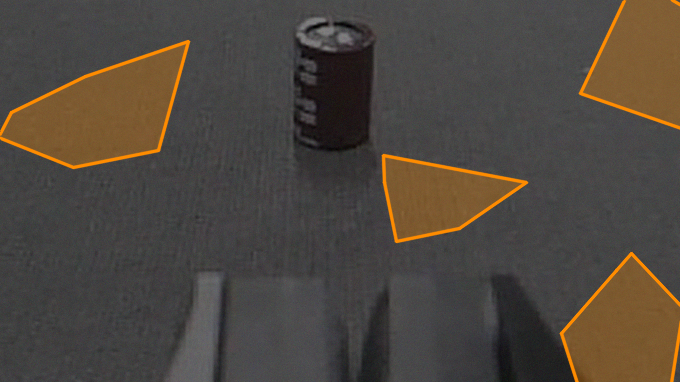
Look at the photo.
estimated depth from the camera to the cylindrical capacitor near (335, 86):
18 in
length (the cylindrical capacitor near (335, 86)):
2 in
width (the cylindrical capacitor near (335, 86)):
1 in
